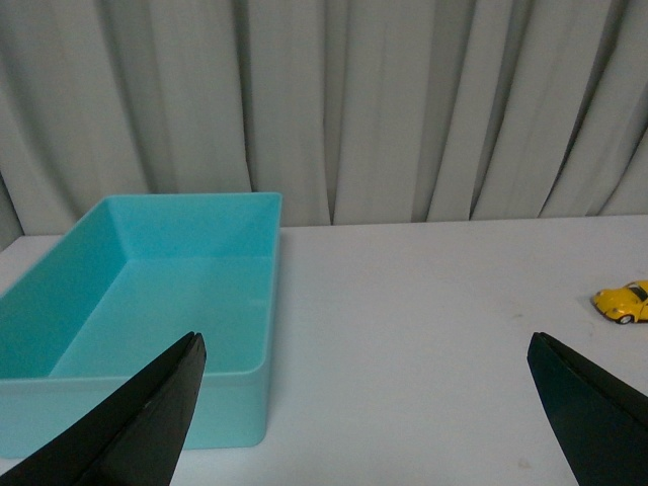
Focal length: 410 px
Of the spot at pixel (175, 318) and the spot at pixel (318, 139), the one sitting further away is the spot at pixel (318, 139).
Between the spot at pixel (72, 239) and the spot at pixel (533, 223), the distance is 71.9cm.
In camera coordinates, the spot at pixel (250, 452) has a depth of 34.0cm.
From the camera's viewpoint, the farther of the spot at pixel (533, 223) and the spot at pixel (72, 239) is the spot at pixel (533, 223).
